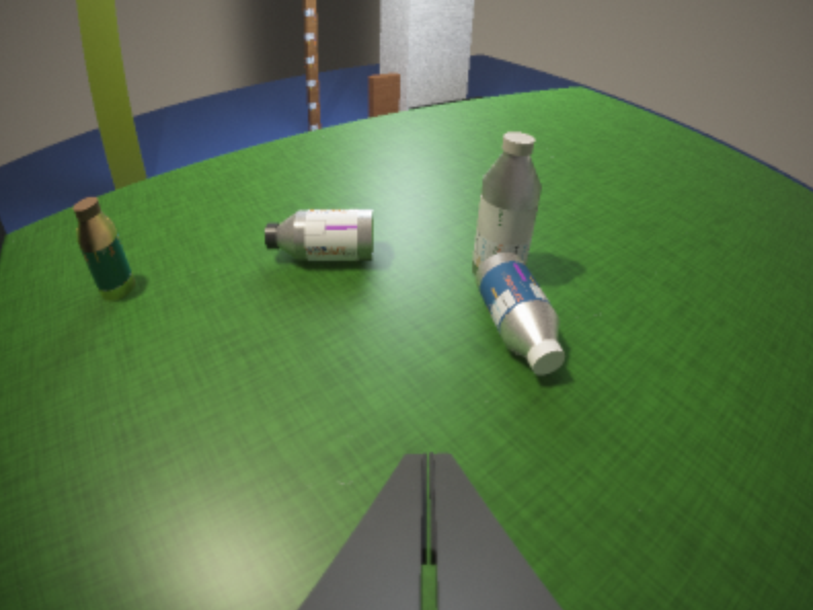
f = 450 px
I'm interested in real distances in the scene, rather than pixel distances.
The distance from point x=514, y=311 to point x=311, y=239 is 22.7 cm.
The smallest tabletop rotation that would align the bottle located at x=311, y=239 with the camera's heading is 87 deg.
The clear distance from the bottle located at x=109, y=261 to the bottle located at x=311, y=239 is 16.9 cm.
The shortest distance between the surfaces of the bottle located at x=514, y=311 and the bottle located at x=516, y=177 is 0.9 cm.
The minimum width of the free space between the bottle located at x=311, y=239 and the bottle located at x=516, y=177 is 11.1 cm.
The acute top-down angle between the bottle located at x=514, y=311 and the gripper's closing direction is 77 deg.
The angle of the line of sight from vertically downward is 48 deg.
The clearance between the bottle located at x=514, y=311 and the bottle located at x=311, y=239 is 11.5 cm.
